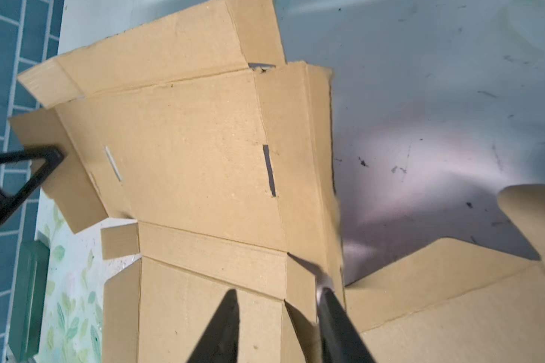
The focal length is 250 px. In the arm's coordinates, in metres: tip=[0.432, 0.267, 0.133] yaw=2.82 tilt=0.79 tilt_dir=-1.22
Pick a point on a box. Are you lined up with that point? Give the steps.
Box: at (188, 124)
Spot straight below the gripper: (354, 245)
Offset right in the image: about -0.095 m
Offset up in the image: about 0.084 m
Image right, in the arm's axes = (cos(yaw), sin(yaw)) = (cos(2.82), sin(2.82)) = (-0.949, 0.316)
Image up, in the arm's axes = (-sin(yaw), cos(yaw)) = (-0.316, -0.949)
Move = offset right * image right + offset up * image up = -0.095 * (-0.949, 0.316) + 0.084 * (-0.316, -0.949) = (0.064, -0.110) m
Goal = tip + move = (0.432, 0.267) + (0.064, -0.110) = (0.496, 0.157) m
Length of the move = sqrt(0.064^2 + (-0.110)^2) = 0.127 m
Lined up (within 0.02 m)? 0.127 >= 0.02, so no
